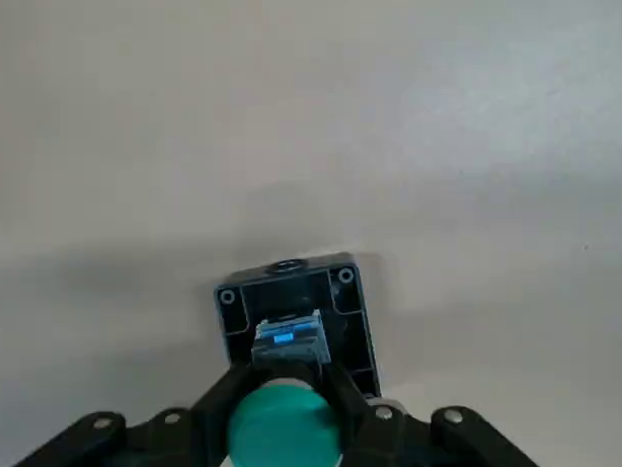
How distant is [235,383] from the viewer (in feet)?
0.448

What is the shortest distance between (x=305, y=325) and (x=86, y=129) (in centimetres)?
16.3

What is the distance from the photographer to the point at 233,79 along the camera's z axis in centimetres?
21.0

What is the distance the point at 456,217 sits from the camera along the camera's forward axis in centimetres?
21.4

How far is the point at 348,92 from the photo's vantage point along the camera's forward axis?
209mm

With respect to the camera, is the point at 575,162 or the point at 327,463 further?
the point at 575,162

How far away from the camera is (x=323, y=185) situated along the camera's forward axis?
0.215 metres

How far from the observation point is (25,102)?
0.706 feet

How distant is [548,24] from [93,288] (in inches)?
11.27

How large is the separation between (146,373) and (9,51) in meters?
0.193

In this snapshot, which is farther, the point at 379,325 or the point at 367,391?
the point at 379,325

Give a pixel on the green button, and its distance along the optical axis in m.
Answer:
(284,426), 0.117 m

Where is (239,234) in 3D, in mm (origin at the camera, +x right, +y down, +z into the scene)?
(-40, 1, 219)

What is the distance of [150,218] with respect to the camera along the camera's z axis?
220 millimetres

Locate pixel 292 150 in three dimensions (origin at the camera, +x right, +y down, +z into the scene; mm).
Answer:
(-10, -45, 213)

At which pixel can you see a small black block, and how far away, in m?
(298,319), 0.176 m

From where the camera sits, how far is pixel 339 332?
19.4 centimetres

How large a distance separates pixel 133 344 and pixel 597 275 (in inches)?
10.48
